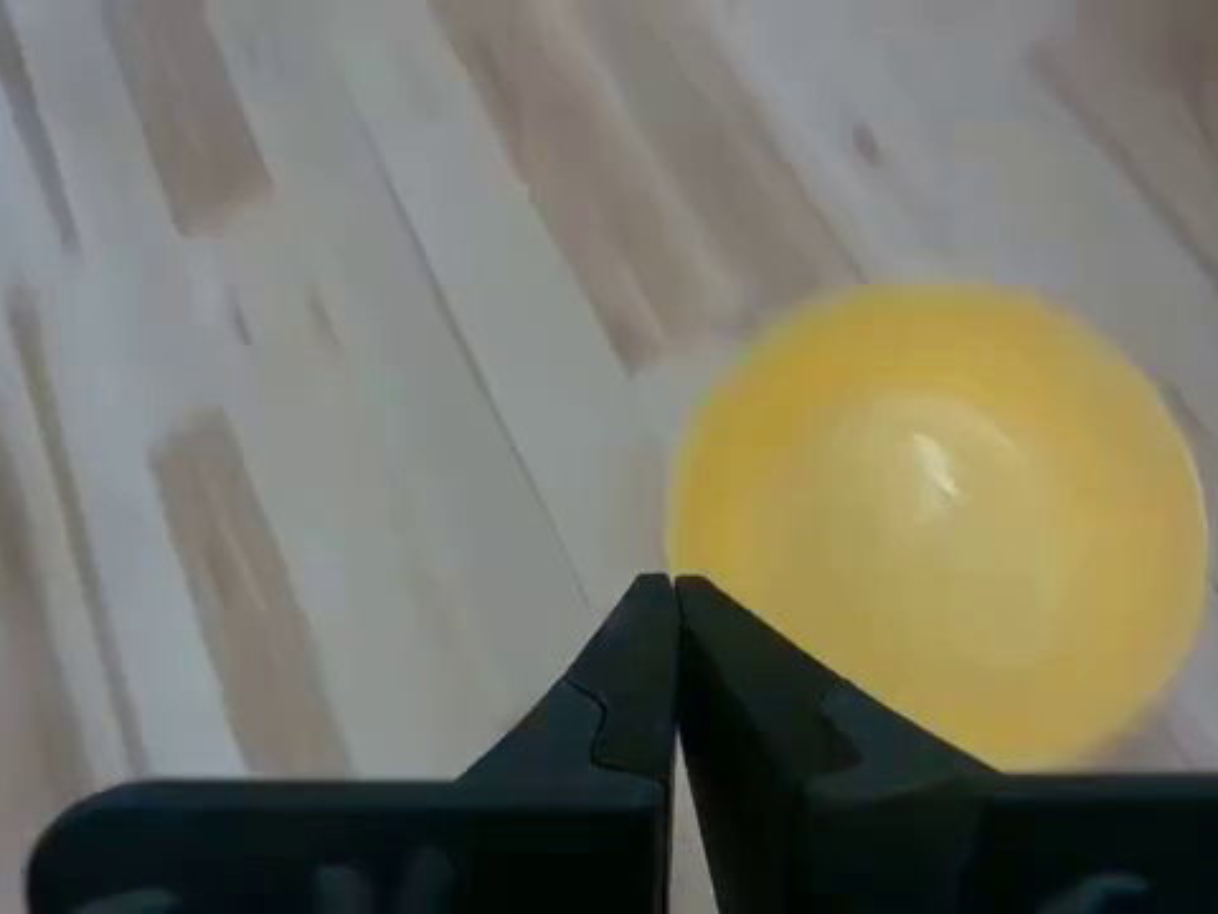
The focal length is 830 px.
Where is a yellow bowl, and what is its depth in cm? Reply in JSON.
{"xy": [935, 503], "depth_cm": 23.3}
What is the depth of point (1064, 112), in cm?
24.8
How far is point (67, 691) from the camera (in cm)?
30.6
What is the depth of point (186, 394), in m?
0.318
